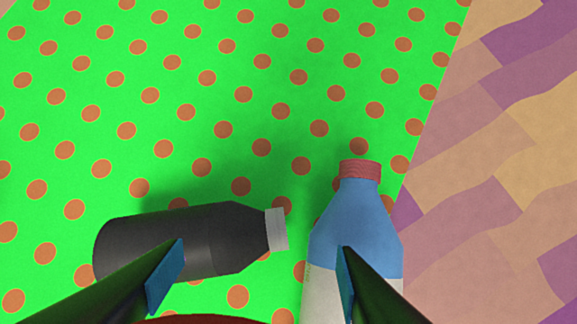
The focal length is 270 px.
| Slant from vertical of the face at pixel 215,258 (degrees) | 62 |
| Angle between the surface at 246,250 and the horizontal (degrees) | 41 |
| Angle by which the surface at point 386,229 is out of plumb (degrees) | 49 |
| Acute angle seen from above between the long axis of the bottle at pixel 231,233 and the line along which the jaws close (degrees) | 11 |
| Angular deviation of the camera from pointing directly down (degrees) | 14 |
